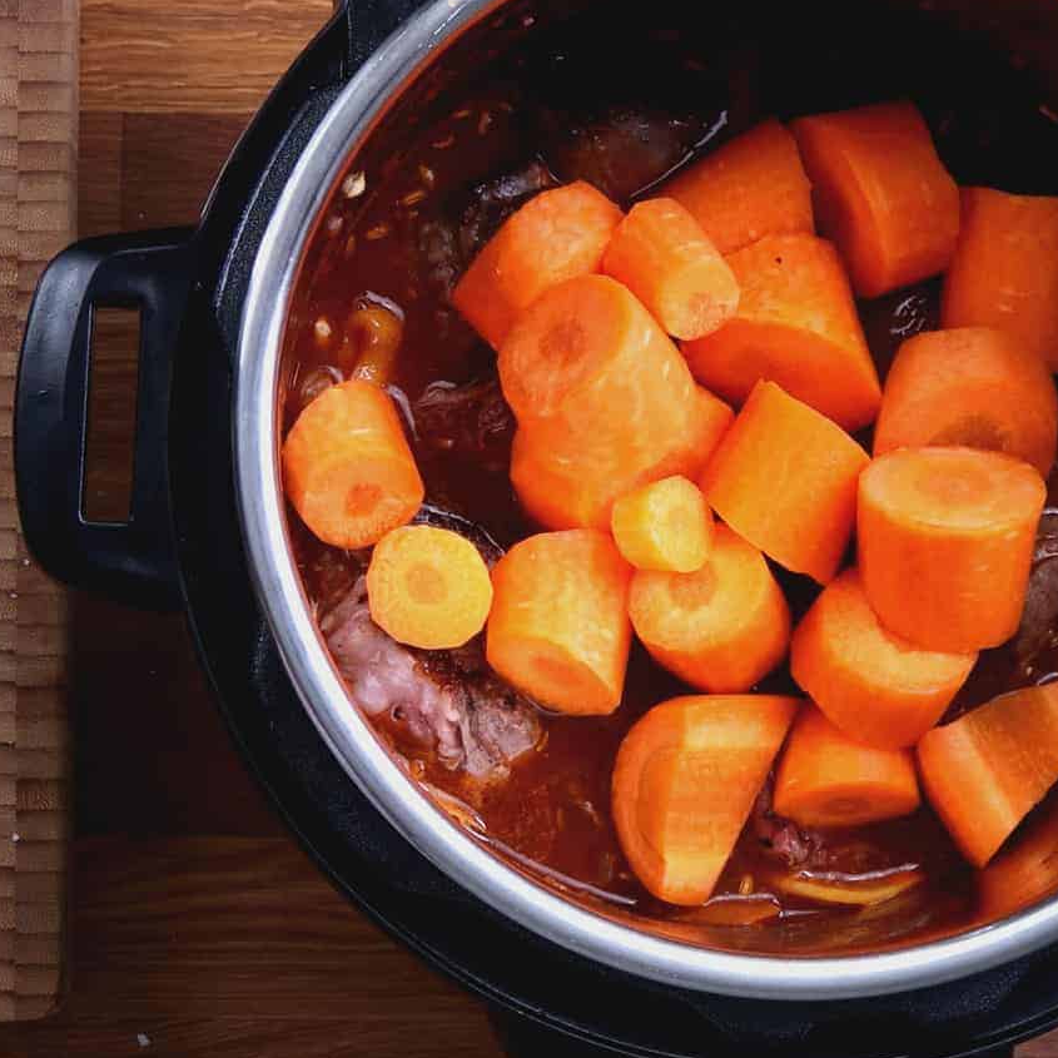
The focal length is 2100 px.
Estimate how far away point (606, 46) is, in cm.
50.1
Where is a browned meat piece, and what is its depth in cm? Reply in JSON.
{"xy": [428, 694], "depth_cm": 49.0}
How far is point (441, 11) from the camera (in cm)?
44.3
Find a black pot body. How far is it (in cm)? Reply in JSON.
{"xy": [256, 686], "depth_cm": 45.4}
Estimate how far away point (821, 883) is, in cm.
49.2
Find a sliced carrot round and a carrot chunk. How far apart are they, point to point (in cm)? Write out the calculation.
Sliced carrot round: pixel (691, 786), depth ≈ 47.5 cm
Carrot chunk: pixel (594, 401), depth ≈ 46.9 cm
Gap in the image plane ≈ 9.0 cm
Depth gap = 47.5 − 46.9 = 0.6 cm
Straight-line distance = √(gap in the image plane² + depth gap²) = √(9.0² + 0.6²) = 9.0 cm
